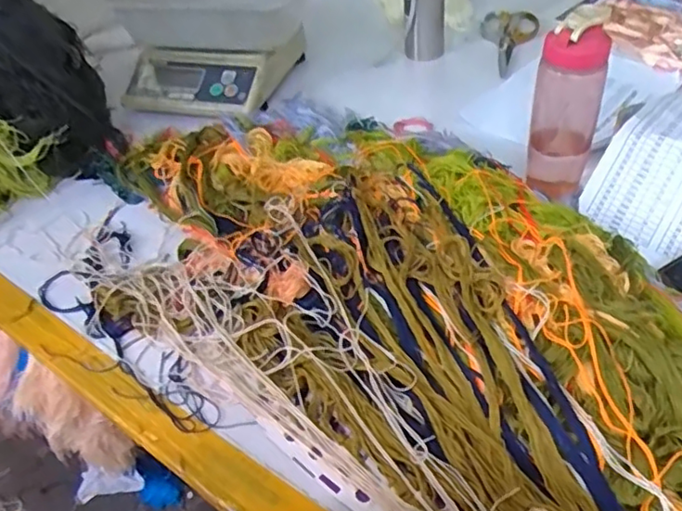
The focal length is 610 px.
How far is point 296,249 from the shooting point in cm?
59.2

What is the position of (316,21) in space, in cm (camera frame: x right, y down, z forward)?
(-3.9, -40.4, 108.3)

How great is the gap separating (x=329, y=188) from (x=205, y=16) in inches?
14.43

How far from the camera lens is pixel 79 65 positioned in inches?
32.92

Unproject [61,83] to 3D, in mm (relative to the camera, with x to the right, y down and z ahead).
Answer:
(-320, -196, 741)

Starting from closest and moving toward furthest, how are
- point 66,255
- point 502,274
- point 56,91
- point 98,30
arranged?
point 502,274 < point 66,255 < point 56,91 < point 98,30

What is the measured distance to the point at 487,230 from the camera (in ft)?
1.80

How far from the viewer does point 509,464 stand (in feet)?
1.39

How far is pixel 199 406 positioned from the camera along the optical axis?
1.705 ft

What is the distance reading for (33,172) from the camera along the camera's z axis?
76.9 cm

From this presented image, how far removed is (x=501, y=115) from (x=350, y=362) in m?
0.45

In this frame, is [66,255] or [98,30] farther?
[98,30]

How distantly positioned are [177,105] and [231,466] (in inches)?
22.18

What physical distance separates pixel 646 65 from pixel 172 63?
687 millimetres

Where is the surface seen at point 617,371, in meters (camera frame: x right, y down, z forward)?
(0.202, 0.085, 0.425)

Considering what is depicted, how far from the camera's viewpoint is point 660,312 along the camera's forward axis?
46.0cm

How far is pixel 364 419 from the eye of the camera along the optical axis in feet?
1.55

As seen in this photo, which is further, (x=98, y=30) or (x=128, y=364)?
(x=98, y=30)

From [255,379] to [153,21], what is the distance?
1.820 feet

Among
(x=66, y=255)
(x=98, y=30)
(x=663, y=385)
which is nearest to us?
(x=663, y=385)

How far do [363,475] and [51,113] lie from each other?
0.57 metres

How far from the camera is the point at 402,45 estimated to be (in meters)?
0.99

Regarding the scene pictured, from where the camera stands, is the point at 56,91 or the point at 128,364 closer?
the point at 128,364
